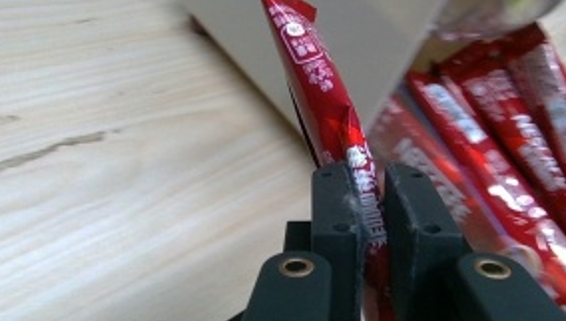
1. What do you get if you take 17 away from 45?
It's 28
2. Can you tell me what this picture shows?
A black gripper holds a slim red packet with white printing above a pale wood-grain surface, with more red packets on the right beside a light-coloured panel.
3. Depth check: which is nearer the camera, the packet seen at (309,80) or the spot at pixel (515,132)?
the packet seen at (309,80)
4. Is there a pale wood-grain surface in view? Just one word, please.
Yes
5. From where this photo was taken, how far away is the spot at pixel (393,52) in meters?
0.155 metres
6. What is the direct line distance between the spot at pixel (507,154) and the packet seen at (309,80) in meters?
0.128 metres
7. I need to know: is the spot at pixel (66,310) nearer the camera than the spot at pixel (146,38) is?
yes
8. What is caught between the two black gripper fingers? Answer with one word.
Packet
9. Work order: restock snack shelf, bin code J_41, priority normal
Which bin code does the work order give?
The bin code is J_41.
